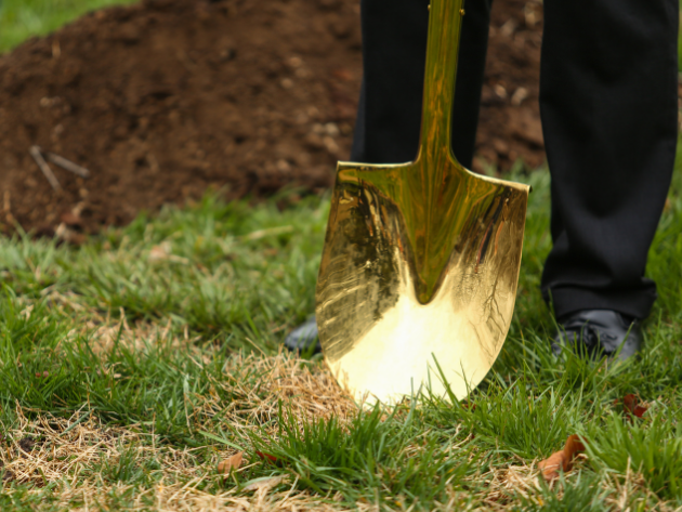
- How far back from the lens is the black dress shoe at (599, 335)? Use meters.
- 1.087 m
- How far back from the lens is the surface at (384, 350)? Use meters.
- 1.084 m
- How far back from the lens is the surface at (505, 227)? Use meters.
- 1.045 m
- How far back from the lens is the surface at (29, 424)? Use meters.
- 0.996 m
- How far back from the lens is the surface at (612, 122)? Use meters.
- 1.058 m
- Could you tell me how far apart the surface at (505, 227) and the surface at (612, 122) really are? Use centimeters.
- 17.6 cm
